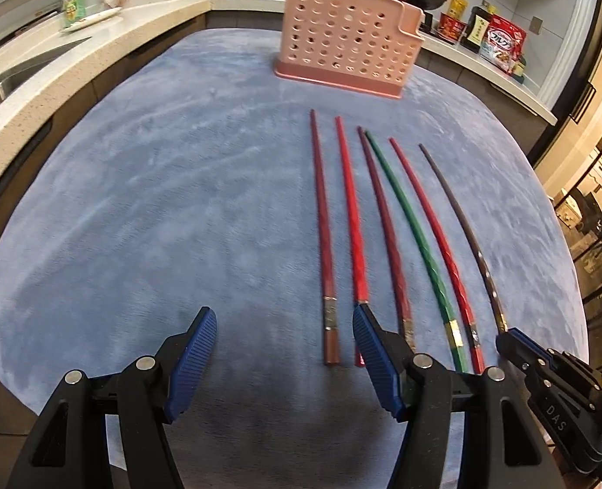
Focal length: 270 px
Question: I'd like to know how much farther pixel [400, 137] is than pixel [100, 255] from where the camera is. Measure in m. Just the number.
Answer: 0.131

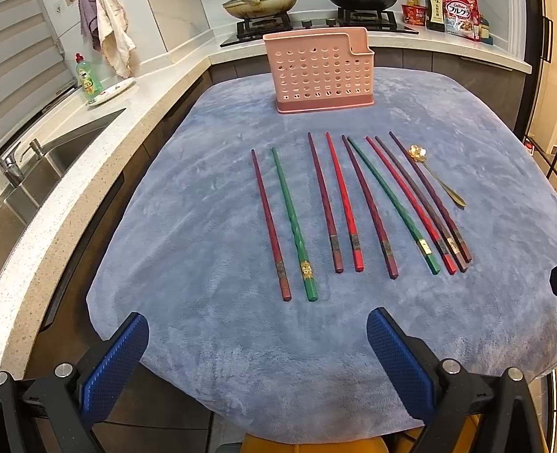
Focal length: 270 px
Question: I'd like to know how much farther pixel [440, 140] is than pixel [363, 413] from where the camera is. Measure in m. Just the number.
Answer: 0.186

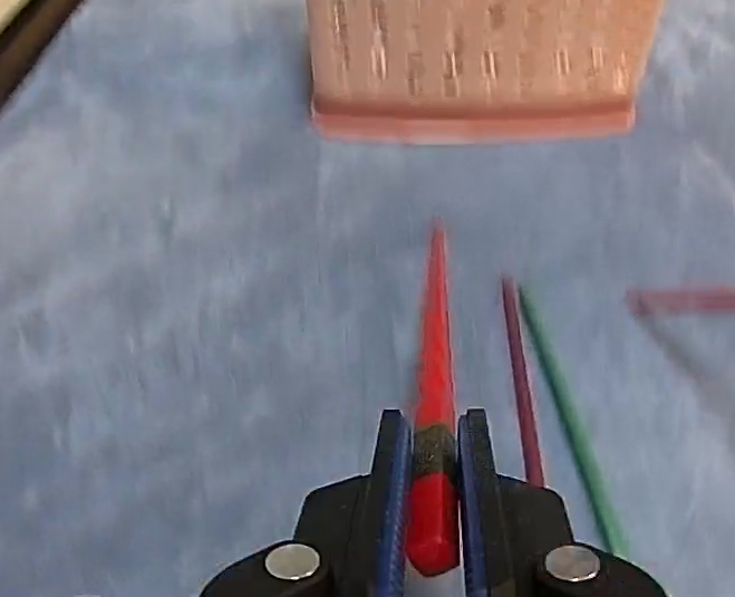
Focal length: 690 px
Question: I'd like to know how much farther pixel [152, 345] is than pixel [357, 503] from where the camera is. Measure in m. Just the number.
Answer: 0.194

